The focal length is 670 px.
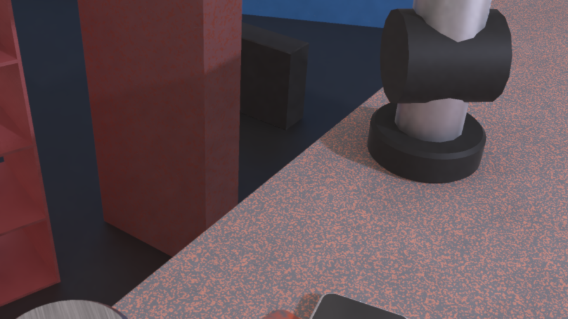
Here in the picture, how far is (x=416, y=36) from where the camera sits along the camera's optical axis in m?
0.585

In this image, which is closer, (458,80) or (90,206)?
(458,80)

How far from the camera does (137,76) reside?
5.201 feet

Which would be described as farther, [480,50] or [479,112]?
[479,112]

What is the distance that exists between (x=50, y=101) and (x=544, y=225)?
2.246 metres

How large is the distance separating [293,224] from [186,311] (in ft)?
0.438

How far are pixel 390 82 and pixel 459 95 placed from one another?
2.58 inches

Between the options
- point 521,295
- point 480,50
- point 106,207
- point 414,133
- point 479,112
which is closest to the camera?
point 521,295

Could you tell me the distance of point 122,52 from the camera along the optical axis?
1578mm

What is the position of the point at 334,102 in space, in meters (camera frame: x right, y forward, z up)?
(0.200, 2.645, 0.225)

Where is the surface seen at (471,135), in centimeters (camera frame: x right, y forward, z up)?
(18.6, 66.1, 2.4)

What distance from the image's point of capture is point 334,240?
570 millimetres

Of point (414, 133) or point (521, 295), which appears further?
point (414, 133)

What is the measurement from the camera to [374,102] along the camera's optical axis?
78.0 cm

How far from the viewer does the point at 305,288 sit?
51.9 centimetres

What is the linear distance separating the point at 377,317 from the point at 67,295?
54.65 inches

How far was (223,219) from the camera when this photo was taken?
0.584 m

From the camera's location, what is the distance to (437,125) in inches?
25.04

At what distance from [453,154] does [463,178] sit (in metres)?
0.034

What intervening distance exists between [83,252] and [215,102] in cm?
63.2

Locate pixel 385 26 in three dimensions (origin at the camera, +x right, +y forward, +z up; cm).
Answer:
(9.9, 64.7, 12.9)

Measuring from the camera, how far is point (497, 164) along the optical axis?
26.89 inches

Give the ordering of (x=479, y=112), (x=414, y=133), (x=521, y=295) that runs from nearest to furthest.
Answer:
(x=521, y=295) < (x=414, y=133) < (x=479, y=112)
